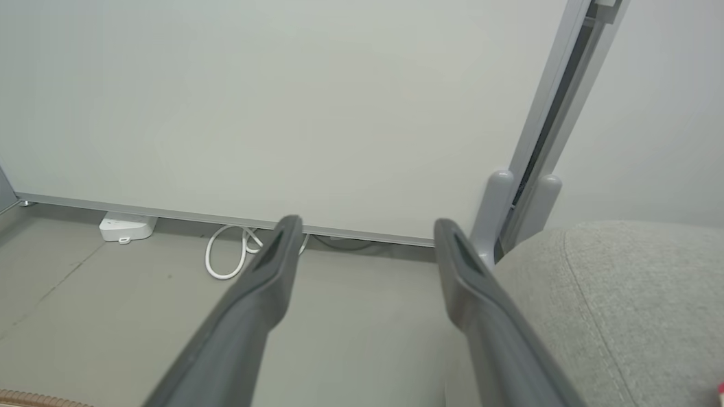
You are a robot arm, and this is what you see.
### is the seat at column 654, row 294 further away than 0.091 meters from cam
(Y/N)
Y

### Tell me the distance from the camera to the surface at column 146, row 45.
0.484 meters

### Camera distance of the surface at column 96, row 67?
0.508 meters

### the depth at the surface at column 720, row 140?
0.478 meters

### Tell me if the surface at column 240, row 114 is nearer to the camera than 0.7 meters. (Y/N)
Y

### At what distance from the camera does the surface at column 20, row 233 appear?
0.680 meters

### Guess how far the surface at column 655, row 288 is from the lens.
0.199 meters

